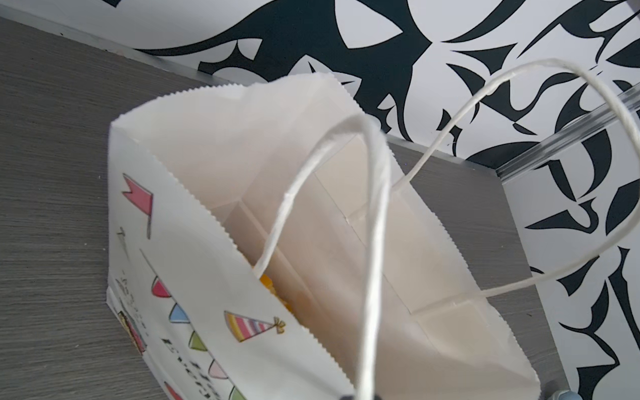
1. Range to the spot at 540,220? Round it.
0.79 m.
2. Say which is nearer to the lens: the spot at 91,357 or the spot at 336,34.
The spot at 91,357.
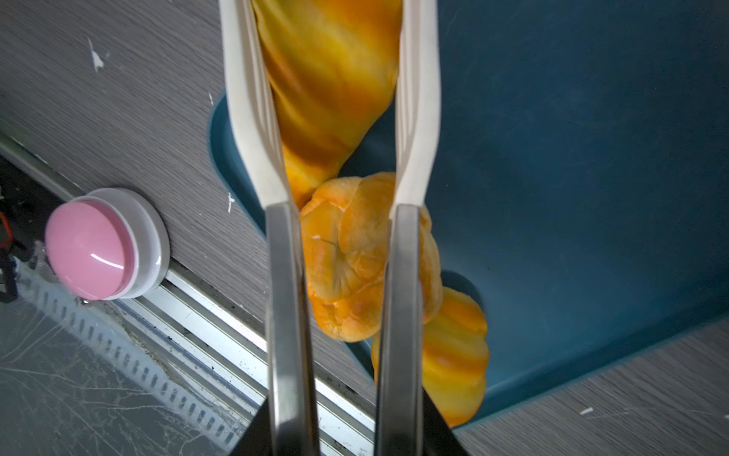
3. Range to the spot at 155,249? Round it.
0.20 m.
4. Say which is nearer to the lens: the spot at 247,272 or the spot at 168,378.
The spot at 247,272.
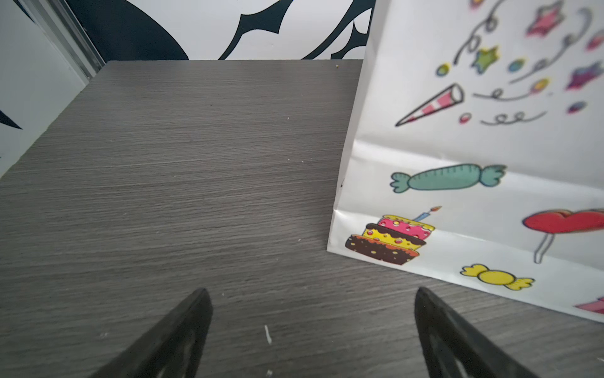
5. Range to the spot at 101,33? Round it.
0.35 m.
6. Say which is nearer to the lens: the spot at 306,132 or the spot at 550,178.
The spot at 550,178.
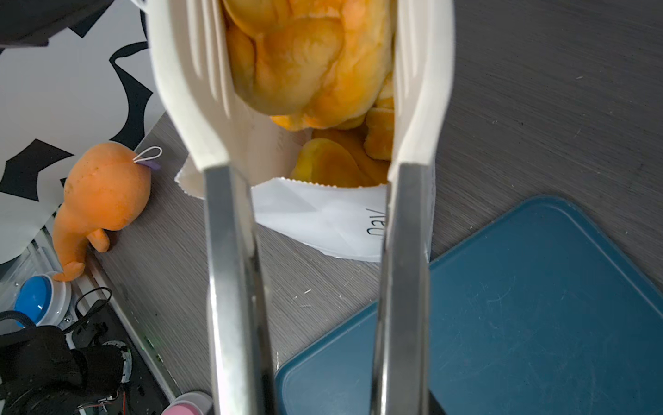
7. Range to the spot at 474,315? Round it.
0.32 m.
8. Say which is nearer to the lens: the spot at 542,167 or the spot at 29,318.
The spot at 542,167.
